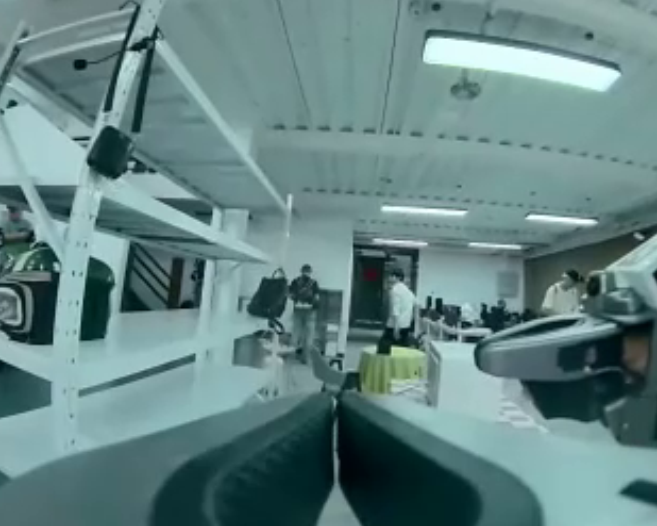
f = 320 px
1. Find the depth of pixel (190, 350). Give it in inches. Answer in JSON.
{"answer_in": 43.6}
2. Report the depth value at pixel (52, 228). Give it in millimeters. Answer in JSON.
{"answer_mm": 583}
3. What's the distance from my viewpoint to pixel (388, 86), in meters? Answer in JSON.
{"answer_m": 2.368}
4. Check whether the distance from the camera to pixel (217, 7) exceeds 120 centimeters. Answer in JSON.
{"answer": true}
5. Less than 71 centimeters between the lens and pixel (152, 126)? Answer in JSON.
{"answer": false}
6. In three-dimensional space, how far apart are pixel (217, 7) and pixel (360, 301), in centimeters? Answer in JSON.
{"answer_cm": 566.7}
